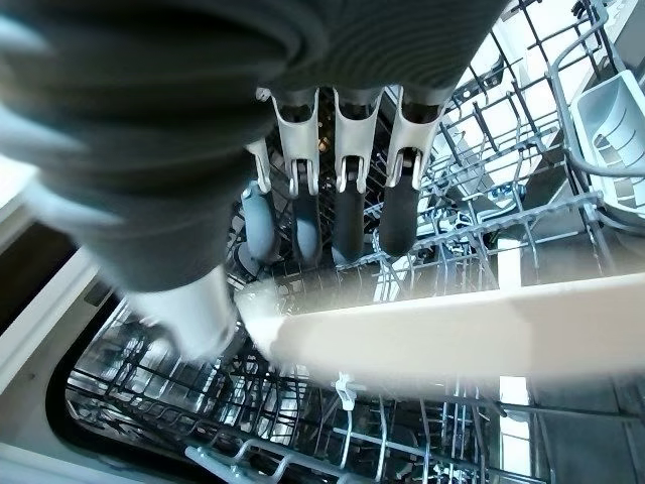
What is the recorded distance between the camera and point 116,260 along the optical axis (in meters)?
0.067

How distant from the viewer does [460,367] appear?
3.15 inches

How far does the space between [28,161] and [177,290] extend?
0.125 feet

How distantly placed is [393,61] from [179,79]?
40 millimetres

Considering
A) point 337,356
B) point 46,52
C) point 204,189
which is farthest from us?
point 337,356

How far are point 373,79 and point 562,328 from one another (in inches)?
2.59

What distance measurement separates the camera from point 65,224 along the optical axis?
57mm

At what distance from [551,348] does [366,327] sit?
44 millimetres

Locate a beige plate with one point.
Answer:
(423, 332)

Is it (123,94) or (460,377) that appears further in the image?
(460,377)

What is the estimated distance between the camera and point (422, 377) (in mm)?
87

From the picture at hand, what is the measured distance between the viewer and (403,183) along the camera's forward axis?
0.127m

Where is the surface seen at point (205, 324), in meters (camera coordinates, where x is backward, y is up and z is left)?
(-0.090, -0.019, 0.029)

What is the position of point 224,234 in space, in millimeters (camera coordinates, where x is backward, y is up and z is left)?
(-74, 5, 19)

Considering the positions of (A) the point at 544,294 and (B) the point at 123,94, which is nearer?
(B) the point at 123,94

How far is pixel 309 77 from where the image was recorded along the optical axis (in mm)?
61

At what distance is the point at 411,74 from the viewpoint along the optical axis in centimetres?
6.6

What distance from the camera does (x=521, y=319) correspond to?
2.81 inches
